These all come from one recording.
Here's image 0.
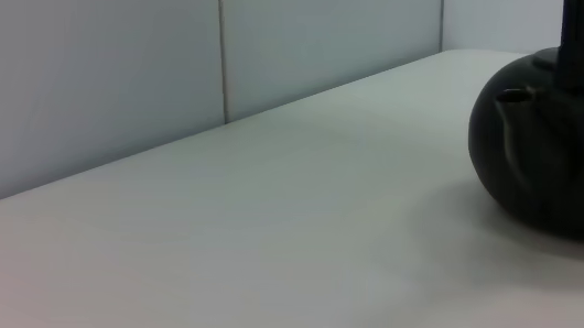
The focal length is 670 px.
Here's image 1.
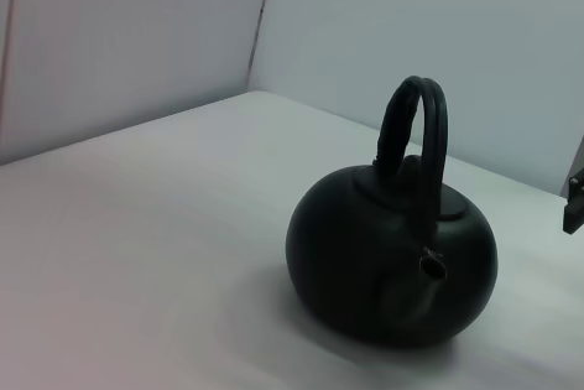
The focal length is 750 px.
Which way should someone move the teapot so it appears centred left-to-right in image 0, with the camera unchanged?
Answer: left
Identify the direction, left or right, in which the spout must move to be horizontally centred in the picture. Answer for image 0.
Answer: left
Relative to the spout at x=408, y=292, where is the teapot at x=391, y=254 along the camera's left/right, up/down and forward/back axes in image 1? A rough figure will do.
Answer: left by 9 millimetres, up by 20 millimetres, back by 1 millimetre
